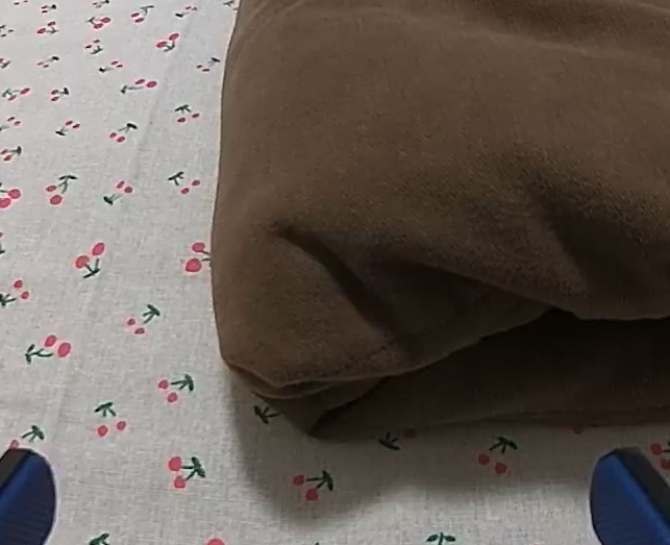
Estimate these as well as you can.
Question: What's the distance to the spot at <308, 345> from the camera position in centimeters?
Answer: 15.6

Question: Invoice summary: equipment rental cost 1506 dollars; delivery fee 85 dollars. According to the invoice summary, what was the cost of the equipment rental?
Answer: The equipment rental cost 1506 dollars.

Question: Measure the spot at <451, 522> to the large brown garment at <536, 107>, straight line. Use centimeters.
Answer: 12.0

Question: Which object, the spot at <14, 88> or the large brown garment at <536, 107>, has more distance to the camera?
Answer: spot at <14, 88>

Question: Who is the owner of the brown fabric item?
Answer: The photo does not show who owns the brown fabric item, so I cannot tell.

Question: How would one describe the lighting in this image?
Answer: Somewhat dim, with soft shadows.

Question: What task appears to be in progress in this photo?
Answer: A gripper appears to be handling or folding a piece of fabric.

Question: please estimate depth for the spot at <104, 138>
Use centimeters.
Answer: 27.8

